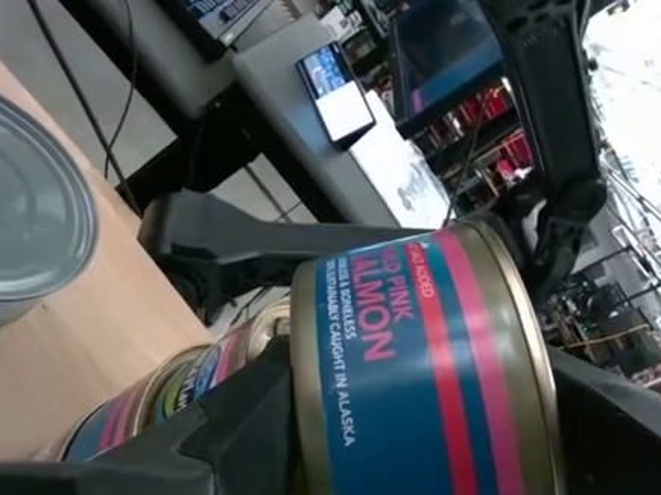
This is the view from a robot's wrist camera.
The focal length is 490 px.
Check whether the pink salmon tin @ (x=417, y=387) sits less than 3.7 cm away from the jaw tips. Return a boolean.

True

